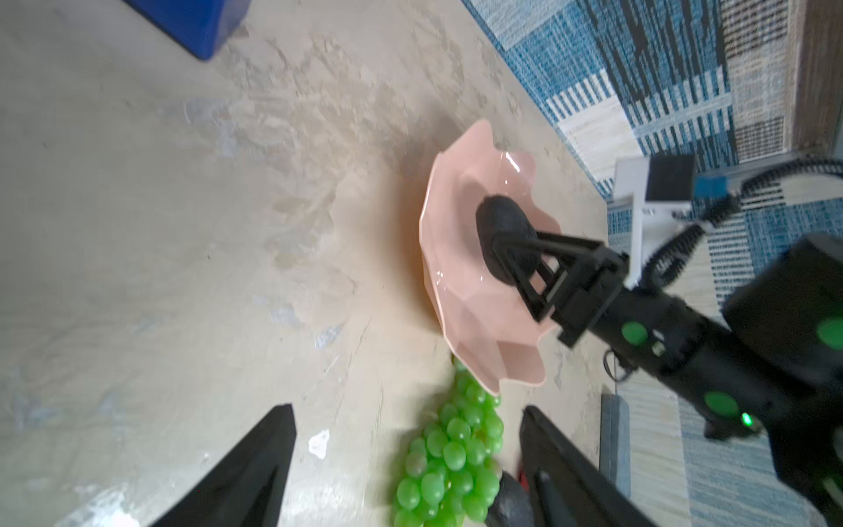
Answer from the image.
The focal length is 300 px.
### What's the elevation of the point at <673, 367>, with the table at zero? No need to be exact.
Its height is 0.18 m.

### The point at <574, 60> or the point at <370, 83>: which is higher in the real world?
It's the point at <574, 60>.

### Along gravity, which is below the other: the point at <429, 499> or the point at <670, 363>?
The point at <429, 499> is lower.

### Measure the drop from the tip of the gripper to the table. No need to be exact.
I'd estimate 0.14 m.

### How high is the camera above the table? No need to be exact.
The camera is at 0.22 m.

